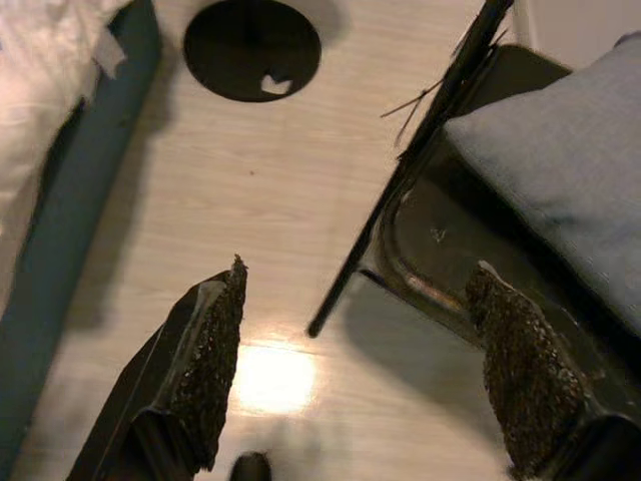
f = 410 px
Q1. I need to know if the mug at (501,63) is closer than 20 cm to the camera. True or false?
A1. There isn't a mug in this view.

